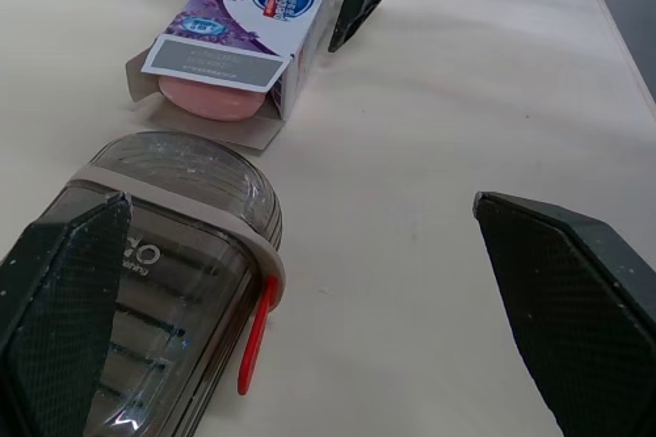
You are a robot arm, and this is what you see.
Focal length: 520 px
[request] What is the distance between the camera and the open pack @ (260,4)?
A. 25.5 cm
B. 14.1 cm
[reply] A
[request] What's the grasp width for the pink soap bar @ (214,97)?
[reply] 1.6 cm
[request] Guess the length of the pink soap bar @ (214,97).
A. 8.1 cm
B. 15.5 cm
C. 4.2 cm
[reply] C
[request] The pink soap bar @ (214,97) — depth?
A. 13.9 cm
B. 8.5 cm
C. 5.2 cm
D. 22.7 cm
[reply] D
